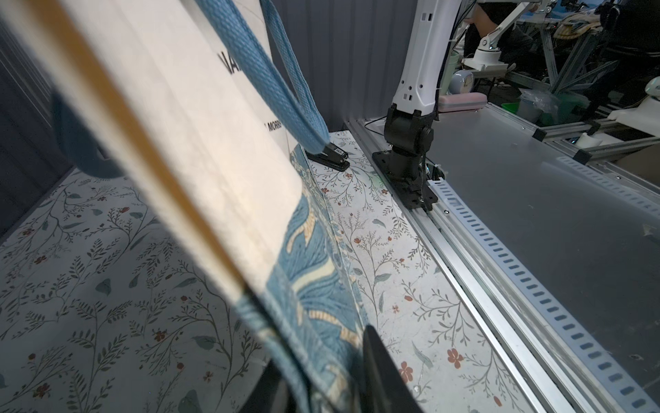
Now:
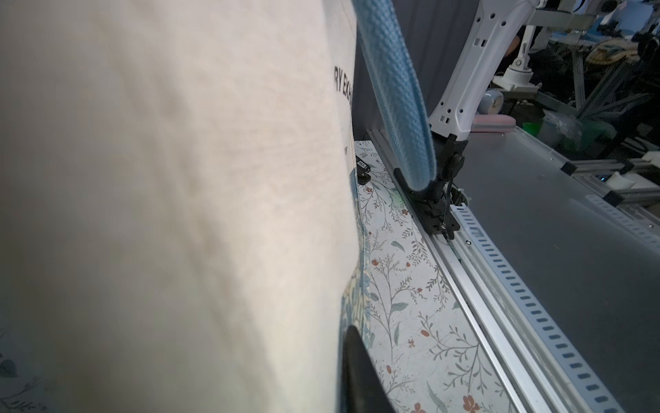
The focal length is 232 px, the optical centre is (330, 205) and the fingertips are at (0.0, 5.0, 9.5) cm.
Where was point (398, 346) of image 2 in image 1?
[383, 313]
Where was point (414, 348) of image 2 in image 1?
[399, 312]
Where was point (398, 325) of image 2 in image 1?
[382, 294]
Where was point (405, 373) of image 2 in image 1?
[391, 336]
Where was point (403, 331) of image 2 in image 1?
[387, 299]
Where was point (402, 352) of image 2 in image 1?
[387, 318]
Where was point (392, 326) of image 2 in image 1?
[376, 296]
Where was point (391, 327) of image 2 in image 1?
[375, 297]
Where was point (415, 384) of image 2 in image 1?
[401, 345]
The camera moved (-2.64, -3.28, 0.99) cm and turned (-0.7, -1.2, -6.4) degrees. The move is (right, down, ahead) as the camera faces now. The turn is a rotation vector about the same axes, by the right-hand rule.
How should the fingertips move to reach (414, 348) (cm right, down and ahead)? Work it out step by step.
Match in image 1: (399, 312)
Lens distortion: small, but non-square pixels can throw off triangulation
Depth by eye ≈ 30.5 cm
Right of the camera ≈ 11.1 cm
Down from the camera ≈ 17.6 cm
From the fingertips = (right, down, depth) − fingertips = (11.1, 17.6, 30.5) − (0.0, 5.0, 9.5) = (11.1, 12.6, 21.0) cm
Between the fingers? no
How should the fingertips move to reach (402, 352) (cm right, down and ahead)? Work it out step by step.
Match in image 1: (387, 318)
Lens distortion: small, but non-square pixels can throw off triangulation
Depth by eye ≈ 30.1 cm
Right of the camera ≈ 9.4 cm
Down from the camera ≈ 17.8 cm
From the fingertips = (right, down, depth) − fingertips = (9.4, 17.8, 30.1) − (0.0, 5.0, 9.5) = (9.4, 12.8, 20.6) cm
Between the fingers? no
